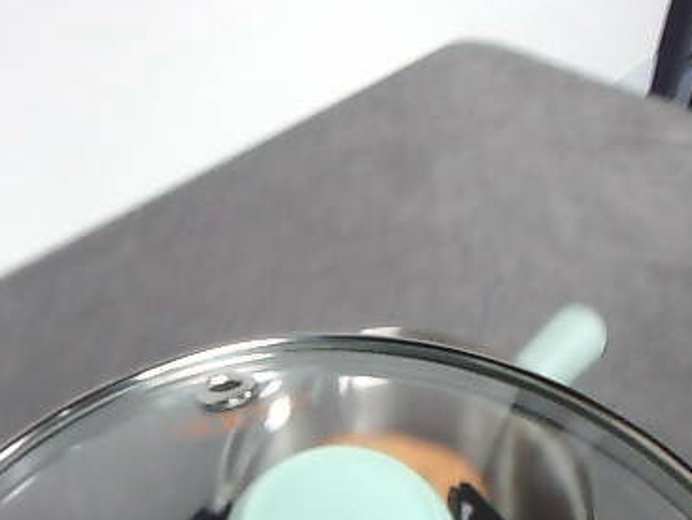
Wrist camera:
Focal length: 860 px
What's the additional depth of pixel (403, 27) compared with pixel (242, 214)? Answer in mm.
207mm, approximately.
More than 90mm between the camera and pixel (632, 458)?
yes
Which one is less deep in the scene, pixel (422, 345) or pixel (560, 148)?
Pixel (422, 345), it seems.
the camera and pixel (322, 513) more than 60mm apart?
yes
